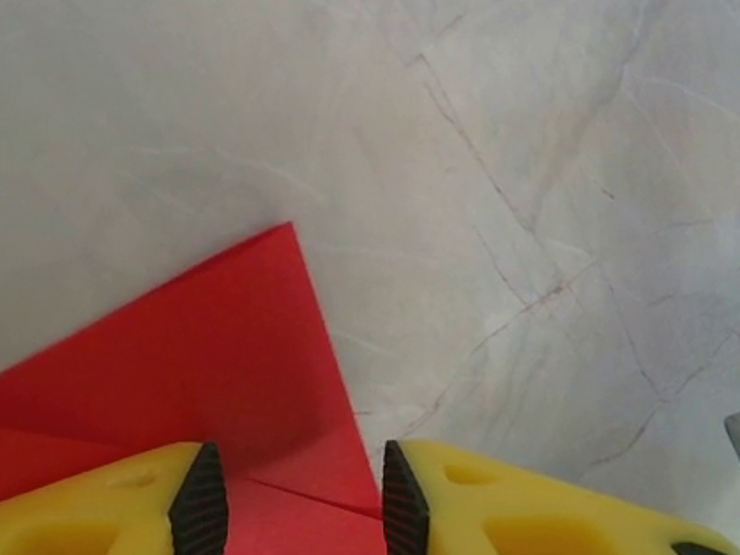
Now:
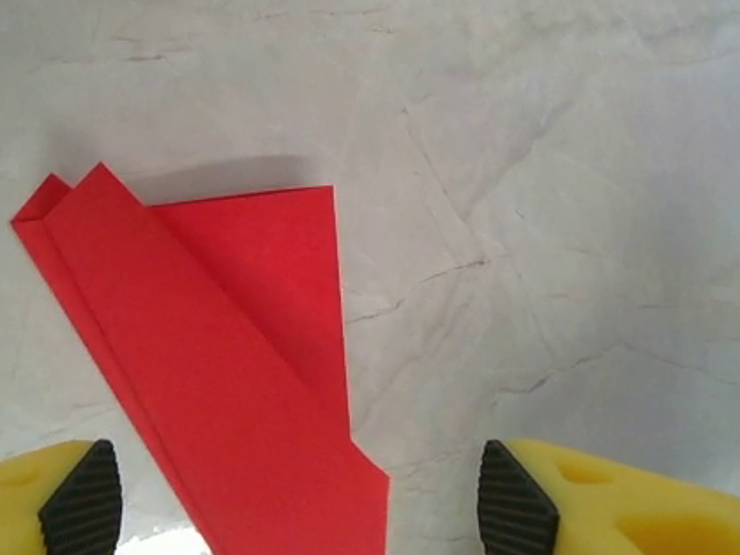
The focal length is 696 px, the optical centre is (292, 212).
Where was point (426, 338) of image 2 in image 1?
[484, 438]
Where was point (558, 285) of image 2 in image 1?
[661, 284]
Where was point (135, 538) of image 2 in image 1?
out of view
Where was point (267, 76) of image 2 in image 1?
[126, 40]
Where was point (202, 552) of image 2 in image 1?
out of view
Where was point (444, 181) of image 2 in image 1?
[495, 171]
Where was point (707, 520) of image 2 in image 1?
on the gripper
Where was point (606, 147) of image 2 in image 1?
[718, 52]
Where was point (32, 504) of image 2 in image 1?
on the gripper
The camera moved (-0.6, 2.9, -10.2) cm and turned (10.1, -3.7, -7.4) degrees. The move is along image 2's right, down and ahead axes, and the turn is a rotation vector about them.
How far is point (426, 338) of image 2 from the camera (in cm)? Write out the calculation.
In image 1: (484, 438)
Lens distortion: small
Without the rotation = (484, 438) rotated by (-10.1, 3.7, 7.4) degrees = (509, 619)
Disparity in y = 619 − 338 = 281 px
Pixels from centre = 619 − 212 = 407 px
Depth = (focal length × move down − pixels from centre × move ahead) / disparity = (696 × 2.9 − 407 × (-10.2)) / 281 = (2018.4 − (-4151.4)) / 281 = 6169.8 / 281 = 22.0 cm
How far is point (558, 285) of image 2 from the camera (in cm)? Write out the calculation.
In image 1: (661, 284)
Lens distortion: small
Without the rotation = (661, 284) rotated by (-10.1, 3.7, 7.4) degrees = (716, 471)
Disparity in y = 471 − 285 = 186 px
Pixels from centre = 471 − 212 = 259 px
Depth = (focal length × move down − pixels from centre × move ahead) / disparity = (696 × 2.9 − 259 × (-10.2)) / 186 = (2018.4 − (-2641.8)) / 186 = 4660.2 / 186 = 25.1 cm
